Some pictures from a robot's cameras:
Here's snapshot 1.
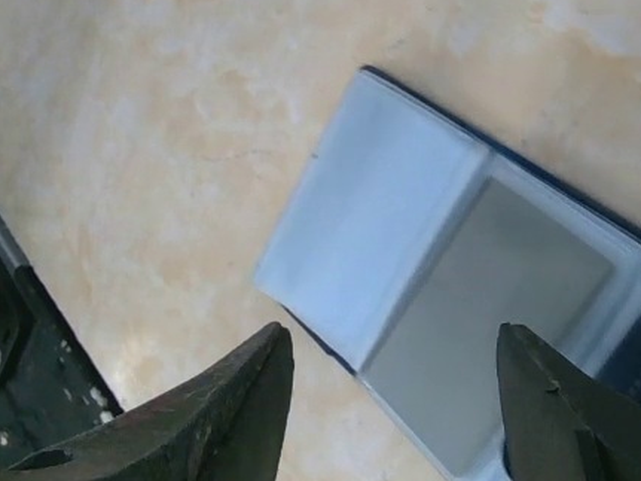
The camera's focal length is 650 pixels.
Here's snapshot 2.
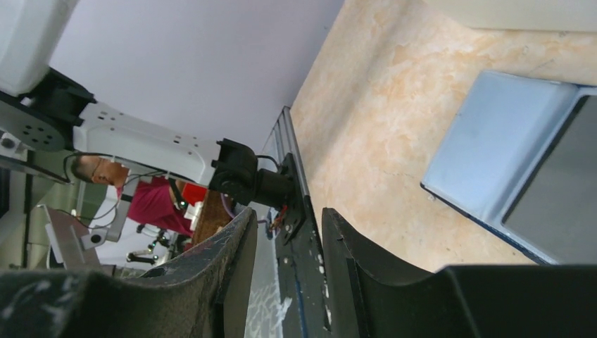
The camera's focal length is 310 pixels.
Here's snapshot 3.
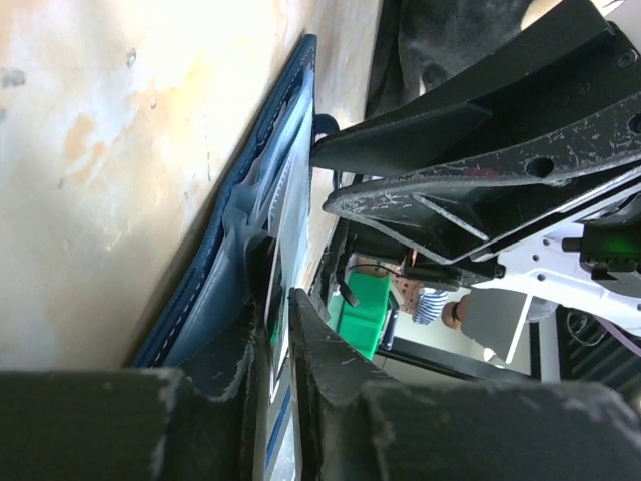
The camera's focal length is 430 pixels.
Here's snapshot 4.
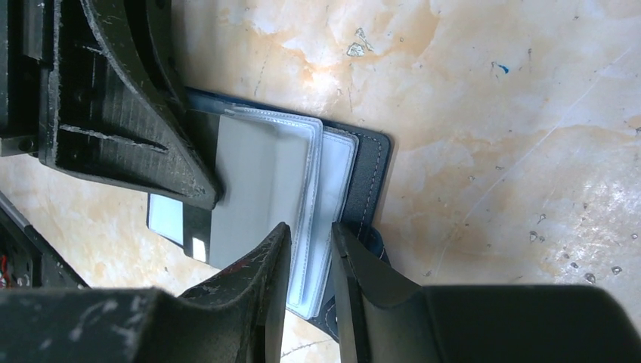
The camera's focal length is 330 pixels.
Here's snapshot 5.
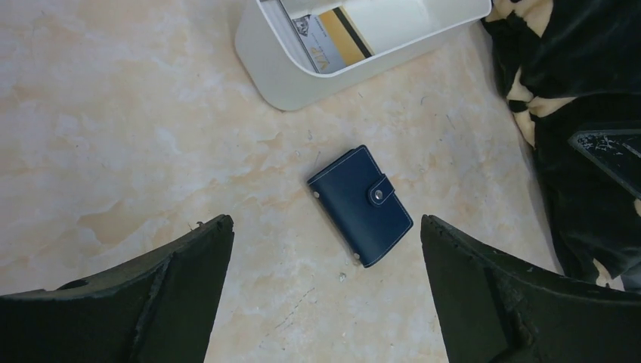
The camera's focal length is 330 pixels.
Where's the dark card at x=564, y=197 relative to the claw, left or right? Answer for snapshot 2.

right

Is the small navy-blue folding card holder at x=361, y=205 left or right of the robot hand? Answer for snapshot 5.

right

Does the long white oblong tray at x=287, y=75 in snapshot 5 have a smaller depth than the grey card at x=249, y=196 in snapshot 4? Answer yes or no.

no

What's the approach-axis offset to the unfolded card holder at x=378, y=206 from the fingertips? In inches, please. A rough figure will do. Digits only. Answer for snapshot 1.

3

